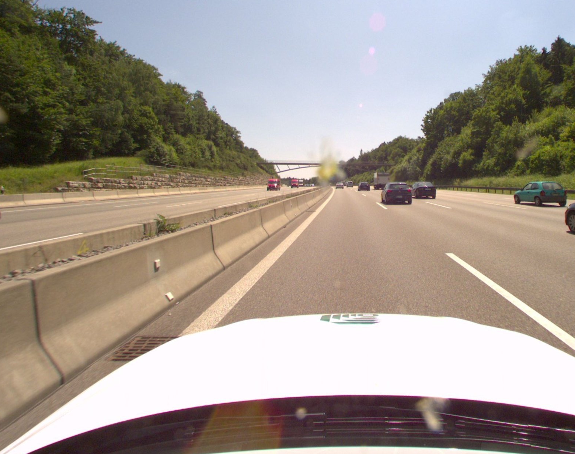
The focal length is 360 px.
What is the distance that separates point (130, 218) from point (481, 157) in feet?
204

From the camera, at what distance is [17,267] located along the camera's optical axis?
471 centimetres

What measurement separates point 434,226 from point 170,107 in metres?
81.5

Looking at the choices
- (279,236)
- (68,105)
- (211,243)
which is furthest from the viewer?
(68,105)

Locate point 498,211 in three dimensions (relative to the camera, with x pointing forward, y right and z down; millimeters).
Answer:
(15548, 9977, -646)

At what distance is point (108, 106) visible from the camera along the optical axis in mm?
59323

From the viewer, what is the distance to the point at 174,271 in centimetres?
522

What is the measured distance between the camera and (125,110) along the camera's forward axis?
66723 mm

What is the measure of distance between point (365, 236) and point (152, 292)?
6.31 meters

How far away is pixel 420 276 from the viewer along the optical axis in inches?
219

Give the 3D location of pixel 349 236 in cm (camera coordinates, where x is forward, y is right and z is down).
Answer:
(975, 176, 25)

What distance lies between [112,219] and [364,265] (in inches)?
554

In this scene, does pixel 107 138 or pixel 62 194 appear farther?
pixel 107 138

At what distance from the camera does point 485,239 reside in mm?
8446

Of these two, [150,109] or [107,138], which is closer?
[107,138]

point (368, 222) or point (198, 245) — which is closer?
point (198, 245)

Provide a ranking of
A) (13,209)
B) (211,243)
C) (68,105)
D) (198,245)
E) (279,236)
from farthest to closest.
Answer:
(68,105), (13,209), (279,236), (211,243), (198,245)

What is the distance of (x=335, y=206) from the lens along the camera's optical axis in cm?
2196

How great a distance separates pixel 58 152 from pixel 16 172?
13044mm

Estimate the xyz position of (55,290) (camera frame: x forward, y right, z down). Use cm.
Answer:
(336, -183, 48)

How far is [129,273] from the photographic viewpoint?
433 centimetres

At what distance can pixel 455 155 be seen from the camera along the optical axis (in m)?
66.4

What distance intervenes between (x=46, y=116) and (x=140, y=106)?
31075 mm
